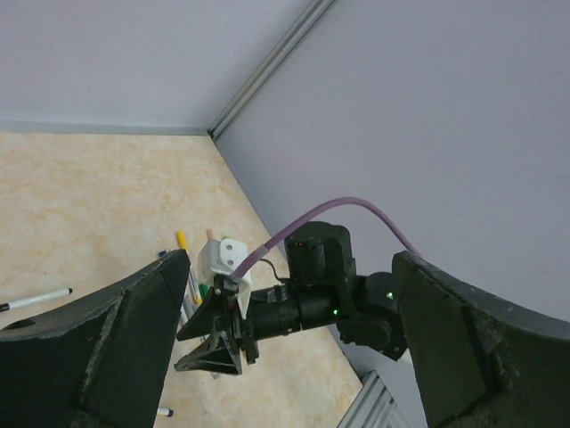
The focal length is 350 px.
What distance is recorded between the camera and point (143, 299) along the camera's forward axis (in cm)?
10.4

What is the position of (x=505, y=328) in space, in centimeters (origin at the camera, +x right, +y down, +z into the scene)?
(4.4, 2.3, 7.0)

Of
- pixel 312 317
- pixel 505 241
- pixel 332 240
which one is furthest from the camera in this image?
pixel 505 241

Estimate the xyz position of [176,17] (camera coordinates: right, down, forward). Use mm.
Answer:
(-189, -330, 577)

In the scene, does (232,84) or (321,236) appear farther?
(232,84)

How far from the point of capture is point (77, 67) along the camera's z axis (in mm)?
553

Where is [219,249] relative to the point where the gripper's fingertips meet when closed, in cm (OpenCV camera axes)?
(-6.9, 1.4, 18.9)

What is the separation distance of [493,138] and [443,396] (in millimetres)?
628

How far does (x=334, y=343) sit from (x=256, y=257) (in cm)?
54.3

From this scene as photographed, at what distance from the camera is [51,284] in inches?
18.28

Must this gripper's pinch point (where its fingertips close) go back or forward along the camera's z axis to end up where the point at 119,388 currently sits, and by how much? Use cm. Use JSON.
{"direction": "back", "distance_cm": 5.9}

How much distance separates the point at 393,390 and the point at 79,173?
31.38 inches

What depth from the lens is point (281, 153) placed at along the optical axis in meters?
0.851

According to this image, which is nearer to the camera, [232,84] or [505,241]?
[505,241]

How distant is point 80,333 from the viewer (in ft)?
0.241

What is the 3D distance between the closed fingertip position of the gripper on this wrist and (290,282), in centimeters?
25.0

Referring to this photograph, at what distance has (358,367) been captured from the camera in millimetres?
823

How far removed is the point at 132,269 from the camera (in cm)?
55.5

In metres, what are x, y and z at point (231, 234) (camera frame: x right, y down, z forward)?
(-0.126, 0.044, 0.752)

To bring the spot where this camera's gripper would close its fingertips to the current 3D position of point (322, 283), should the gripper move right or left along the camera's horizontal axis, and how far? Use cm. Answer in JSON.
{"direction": "right", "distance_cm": 3.4}

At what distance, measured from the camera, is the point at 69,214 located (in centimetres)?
53.4

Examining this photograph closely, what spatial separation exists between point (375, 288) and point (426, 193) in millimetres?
378

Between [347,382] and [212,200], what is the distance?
0.493m

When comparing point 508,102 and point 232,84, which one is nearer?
point 508,102

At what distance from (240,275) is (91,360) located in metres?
0.246

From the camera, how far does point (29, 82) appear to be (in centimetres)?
52.9

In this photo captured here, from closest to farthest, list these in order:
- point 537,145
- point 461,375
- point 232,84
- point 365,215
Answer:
point 461,375
point 537,145
point 365,215
point 232,84
